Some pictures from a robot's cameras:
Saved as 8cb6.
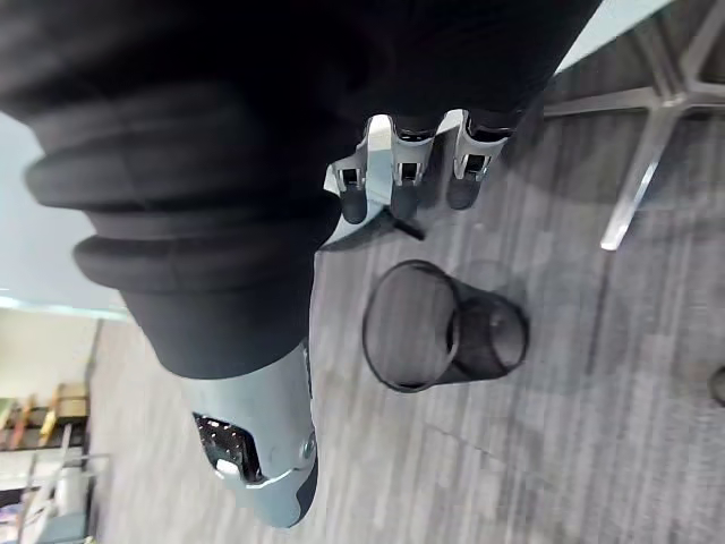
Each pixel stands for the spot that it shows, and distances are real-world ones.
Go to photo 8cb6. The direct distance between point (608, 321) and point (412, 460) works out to 21.8 inches.
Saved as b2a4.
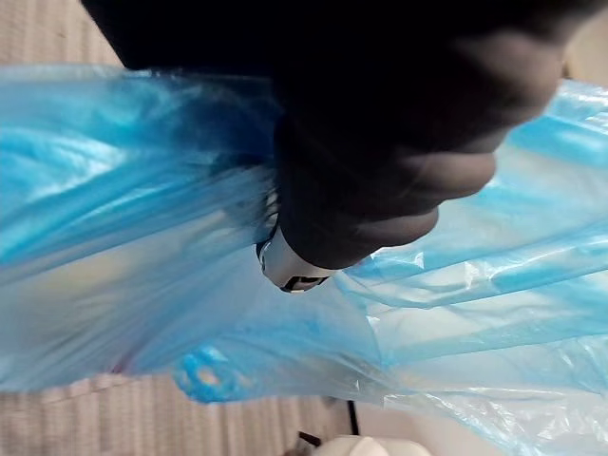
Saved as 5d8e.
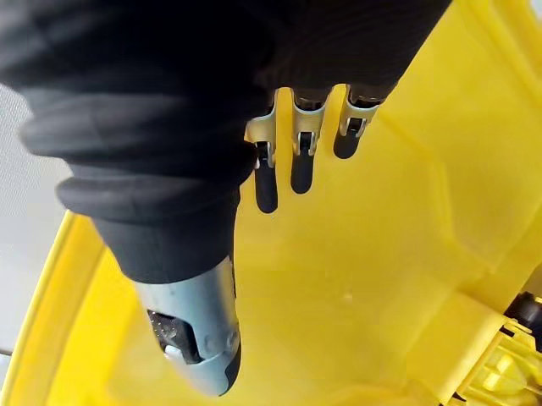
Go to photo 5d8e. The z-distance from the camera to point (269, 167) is 5.9 inches.
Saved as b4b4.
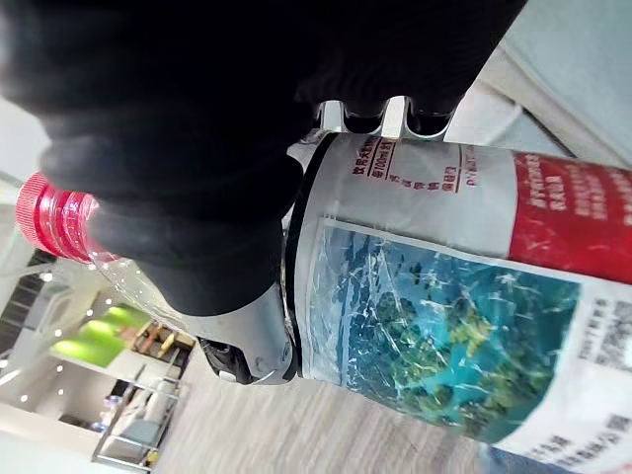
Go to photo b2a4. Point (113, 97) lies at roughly 4.2 inches from the camera.
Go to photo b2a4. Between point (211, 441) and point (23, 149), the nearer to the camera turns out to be point (23, 149).
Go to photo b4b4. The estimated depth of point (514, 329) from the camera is 2.9 inches.
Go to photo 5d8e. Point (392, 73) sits 3.0 inches from the camera.
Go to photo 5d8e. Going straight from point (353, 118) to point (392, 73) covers 2.2 inches.
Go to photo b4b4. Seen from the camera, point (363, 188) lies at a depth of 3.2 inches.
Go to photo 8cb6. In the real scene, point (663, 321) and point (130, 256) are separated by 29.0 inches, point to point.
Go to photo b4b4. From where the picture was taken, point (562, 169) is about 3.3 inches away.
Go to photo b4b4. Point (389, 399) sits 3.7 inches from the camera.
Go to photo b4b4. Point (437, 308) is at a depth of 3.1 inches.
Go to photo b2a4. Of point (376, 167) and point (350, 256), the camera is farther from point (350, 256).
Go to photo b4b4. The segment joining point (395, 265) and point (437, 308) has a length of 0.6 inches.
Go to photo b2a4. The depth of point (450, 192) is 2.7 inches.
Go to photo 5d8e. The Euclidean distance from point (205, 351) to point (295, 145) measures 4.8 inches.
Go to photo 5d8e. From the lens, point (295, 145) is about 6.1 inches away.
